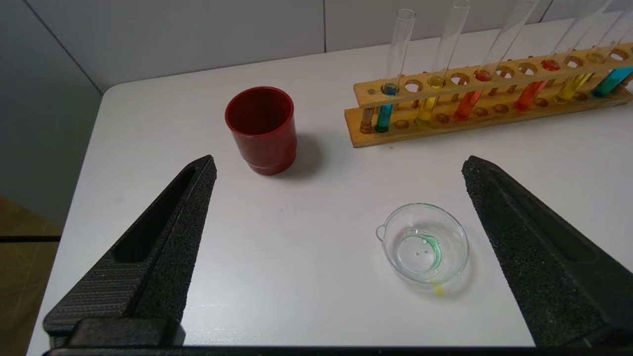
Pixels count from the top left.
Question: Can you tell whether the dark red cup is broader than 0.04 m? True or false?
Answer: true

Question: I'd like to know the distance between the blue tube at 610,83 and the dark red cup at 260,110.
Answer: approximately 0.482 m

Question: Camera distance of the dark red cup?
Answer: approximately 0.423 m

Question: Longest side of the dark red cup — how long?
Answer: approximately 0.111 m

